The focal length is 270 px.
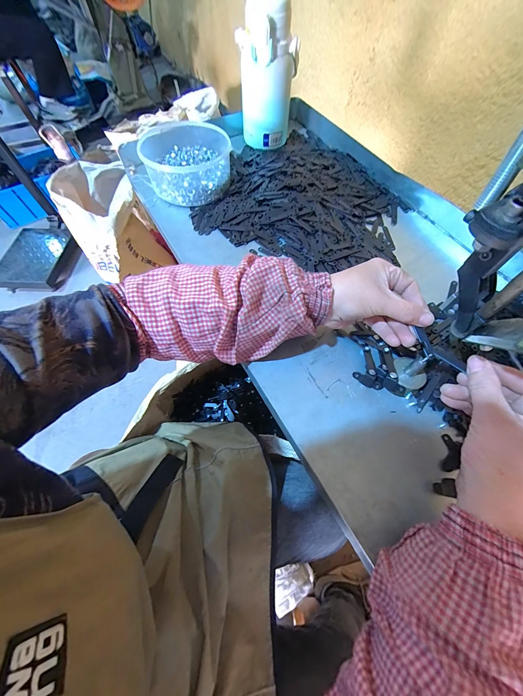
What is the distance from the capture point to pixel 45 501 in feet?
0.683

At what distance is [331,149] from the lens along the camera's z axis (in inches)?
21.35

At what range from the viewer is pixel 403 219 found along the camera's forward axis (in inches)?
17.68

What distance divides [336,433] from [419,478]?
9.1 cm

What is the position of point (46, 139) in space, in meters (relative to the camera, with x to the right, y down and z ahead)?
(-1.283, -1.249, 1.585)

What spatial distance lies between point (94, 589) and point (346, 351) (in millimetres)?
324

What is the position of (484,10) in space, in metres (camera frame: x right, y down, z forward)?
(0.673, -1.020, 0.773)

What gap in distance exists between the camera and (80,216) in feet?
2.996

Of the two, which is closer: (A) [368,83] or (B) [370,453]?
(B) [370,453]

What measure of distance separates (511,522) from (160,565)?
0.357m

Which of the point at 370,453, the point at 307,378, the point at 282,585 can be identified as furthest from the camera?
the point at 282,585

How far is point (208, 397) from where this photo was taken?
652 mm

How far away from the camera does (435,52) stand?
0.888 metres

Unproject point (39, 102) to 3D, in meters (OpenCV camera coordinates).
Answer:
(-1.467, -1.628, 1.752)

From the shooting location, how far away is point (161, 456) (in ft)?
1.481

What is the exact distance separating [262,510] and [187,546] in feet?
0.371

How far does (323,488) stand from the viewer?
0.267 metres

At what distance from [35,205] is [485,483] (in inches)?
85.01

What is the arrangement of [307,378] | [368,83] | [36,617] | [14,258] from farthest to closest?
[14,258], [368,83], [307,378], [36,617]

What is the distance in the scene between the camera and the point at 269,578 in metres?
0.409

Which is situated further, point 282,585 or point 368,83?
point 368,83

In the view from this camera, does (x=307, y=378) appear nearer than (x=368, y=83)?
Yes

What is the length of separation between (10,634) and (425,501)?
322 millimetres
